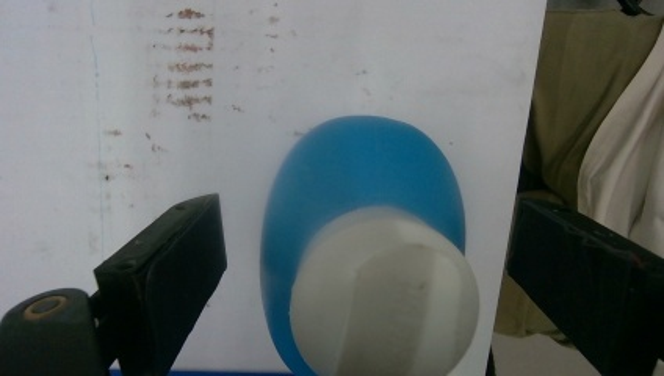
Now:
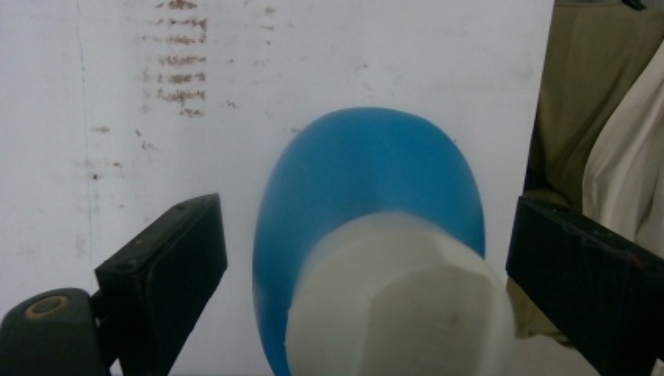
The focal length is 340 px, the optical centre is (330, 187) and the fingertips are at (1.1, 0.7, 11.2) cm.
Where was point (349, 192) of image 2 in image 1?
[345, 190]
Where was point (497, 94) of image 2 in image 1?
[490, 99]
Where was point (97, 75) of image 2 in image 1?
[110, 81]
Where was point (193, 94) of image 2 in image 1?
[200, 99]
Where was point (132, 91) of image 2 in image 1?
[142, 96]
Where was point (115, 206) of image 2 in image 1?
[125, 205]
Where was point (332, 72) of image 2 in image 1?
[333, 78]
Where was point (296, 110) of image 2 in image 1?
[299, 114]
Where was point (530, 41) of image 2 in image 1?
[522, 48]
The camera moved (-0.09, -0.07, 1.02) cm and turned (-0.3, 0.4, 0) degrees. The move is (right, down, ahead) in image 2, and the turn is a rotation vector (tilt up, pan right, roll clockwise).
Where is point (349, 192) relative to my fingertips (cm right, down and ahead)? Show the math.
Same point in image 1: (345, 190)
Lens distortion: small
Without the rotation = (345, 190) rotated by (0.3, -0.4, 0) degrees = (343, 188)
Shift in x = 343 - 349 = -6 px, too small to triangulate
Depth by eye ≈ 8.0 cm
Right of the camera = (x - centre x) * depth / focal length = (349 - 330) * 8.0 / 340 = 0.4 cm
Down from the camera = (y - centre y) * depth / focal length = (192 - 187) * 8.0 / 340 = 0.1 cm
Offset = (right, down, depth) - fingertips = (0.4, 0.1, 8.0) - (1.1, 0.7, 11.2) = (-0.7, -0.6, -3.2) cm
Between the fingers? maybe
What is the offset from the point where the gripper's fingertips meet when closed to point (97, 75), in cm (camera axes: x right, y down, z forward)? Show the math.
Same point in image 1: (110, 81)
Lens distortion: small
Without the rotation = (110, 81) rotated by (0.3, -0.4, 0) degrees = (106, 79)
Shift in x = 106 - 97 = 9 px, too small to triangulate
Depth by eye ≈ 21.4 cm
Right of the camera = (x - centre x) * depth / focal length = (97 - 330) * 21.4 / 340 = -14.7 cm
Down from the camera = (y - centre y) * depth / focal length = (75 - 187) * 21.4 / 340 = -7.0 cm
Offset = (right, down, depth) - fingertips = (-14.7, -7.0, 21.4) - (1.1, 0.7, 11.2) = (-15.8, -7.7, 10.2) cm
Between the fingers? no
